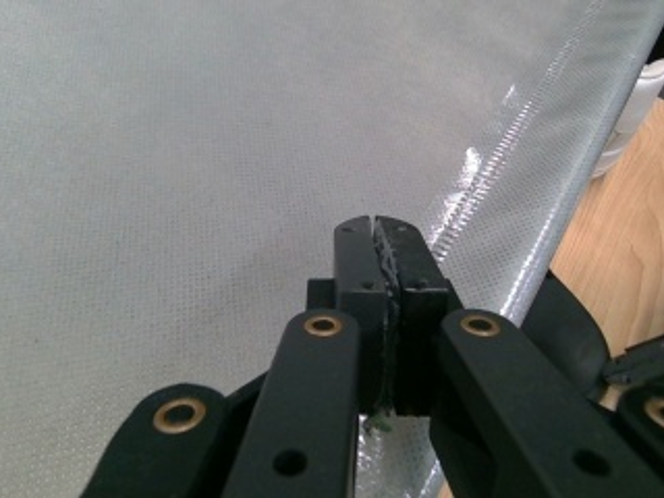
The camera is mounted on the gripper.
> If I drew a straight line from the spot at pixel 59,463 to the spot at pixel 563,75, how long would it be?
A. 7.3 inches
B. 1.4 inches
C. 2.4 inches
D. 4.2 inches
A.
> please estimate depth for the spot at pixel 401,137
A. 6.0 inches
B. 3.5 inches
A.
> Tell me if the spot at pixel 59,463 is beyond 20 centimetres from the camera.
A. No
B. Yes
A.
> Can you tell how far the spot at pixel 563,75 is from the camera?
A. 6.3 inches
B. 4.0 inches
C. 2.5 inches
A.
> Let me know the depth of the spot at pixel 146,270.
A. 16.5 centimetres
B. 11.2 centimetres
B.
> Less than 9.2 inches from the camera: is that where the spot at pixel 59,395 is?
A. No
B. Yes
B.
